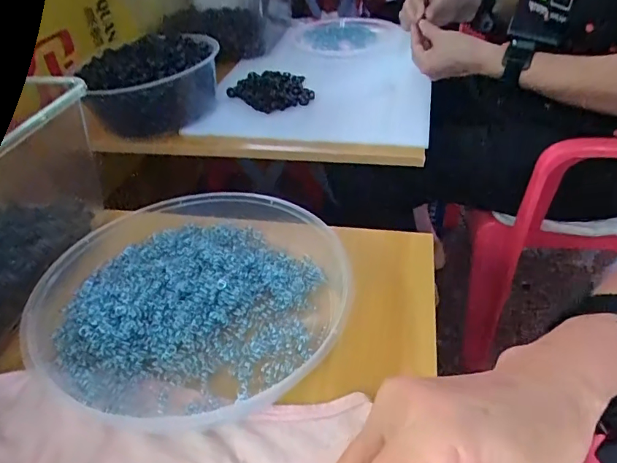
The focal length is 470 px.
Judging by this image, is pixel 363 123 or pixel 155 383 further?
pixel 363 123

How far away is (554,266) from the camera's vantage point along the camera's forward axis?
107.0 cm

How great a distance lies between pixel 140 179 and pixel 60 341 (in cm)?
45.6

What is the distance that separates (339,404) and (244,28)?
33.07 inches

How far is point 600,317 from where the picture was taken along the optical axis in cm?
24.3

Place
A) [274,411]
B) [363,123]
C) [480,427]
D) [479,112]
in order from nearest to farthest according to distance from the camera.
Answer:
1. [480,427]
2. [274,411]
3. [479,112]
4. [363,123]

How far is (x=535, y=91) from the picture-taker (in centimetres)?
61.6

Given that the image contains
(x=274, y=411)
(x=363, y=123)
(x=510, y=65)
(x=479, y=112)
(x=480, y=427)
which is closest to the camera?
(x=480, y=427)

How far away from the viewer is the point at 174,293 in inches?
14.16

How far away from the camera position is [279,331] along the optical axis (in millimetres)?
347

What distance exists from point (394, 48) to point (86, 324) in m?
0.608

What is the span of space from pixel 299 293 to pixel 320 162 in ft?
1.062

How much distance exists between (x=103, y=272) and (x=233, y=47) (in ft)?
2.380

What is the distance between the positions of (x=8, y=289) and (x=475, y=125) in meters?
0.632

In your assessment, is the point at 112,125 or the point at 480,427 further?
the point at 112,125

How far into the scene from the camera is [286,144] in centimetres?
67.4

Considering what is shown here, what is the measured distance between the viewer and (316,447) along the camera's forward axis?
288 mm

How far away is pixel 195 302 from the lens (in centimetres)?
35.8

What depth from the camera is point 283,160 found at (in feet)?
2.208

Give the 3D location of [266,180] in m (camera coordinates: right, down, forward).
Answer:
(-0.066, -0.079, 0.721)

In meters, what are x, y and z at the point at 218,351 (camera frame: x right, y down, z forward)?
(-0.064, 0.086, 0.336)

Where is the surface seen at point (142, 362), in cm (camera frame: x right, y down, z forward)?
(-11.6, 9.2, 32.9)

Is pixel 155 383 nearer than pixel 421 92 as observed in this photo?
Yes
